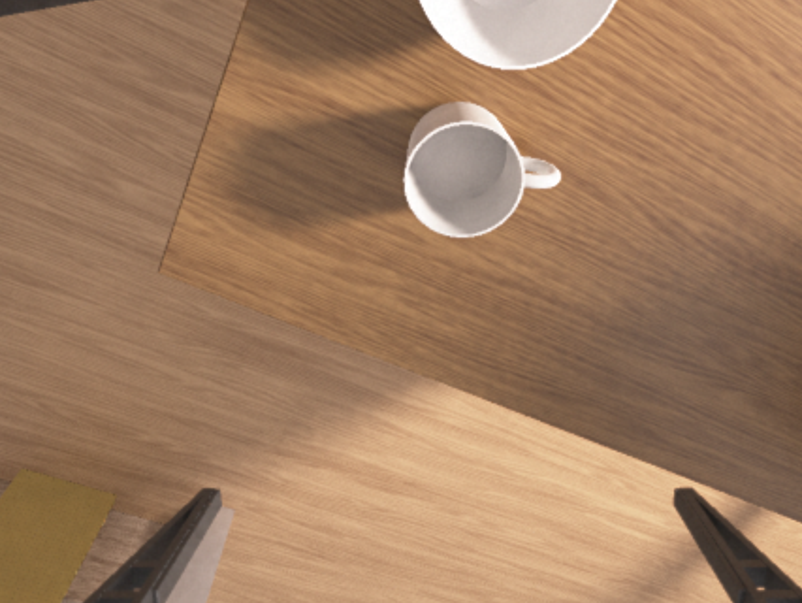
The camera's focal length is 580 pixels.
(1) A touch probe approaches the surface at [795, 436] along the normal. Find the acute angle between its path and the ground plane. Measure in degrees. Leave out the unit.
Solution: 90
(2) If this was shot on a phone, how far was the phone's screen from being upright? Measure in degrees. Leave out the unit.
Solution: 58
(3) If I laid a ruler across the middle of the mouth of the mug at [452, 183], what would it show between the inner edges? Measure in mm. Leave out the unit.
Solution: 79
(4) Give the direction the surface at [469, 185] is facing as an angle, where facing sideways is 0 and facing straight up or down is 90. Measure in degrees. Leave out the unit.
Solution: 89
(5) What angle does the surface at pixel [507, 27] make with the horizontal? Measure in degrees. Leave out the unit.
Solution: 55
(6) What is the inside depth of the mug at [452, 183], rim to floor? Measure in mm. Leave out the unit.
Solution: 59
